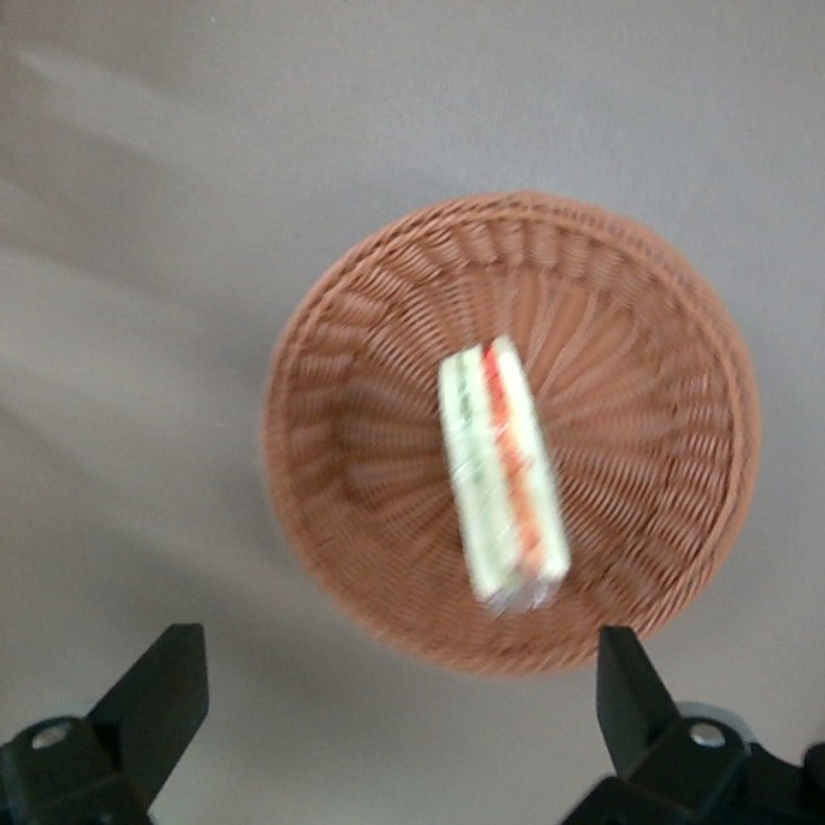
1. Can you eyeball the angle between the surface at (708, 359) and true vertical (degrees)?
29 degrees
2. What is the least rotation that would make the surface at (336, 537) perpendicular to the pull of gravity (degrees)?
53 degrees
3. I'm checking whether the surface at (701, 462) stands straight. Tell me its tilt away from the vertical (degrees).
29 degrees
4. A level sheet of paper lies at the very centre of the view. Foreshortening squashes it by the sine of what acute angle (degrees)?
77 degrees
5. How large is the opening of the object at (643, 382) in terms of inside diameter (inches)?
10.8 inches
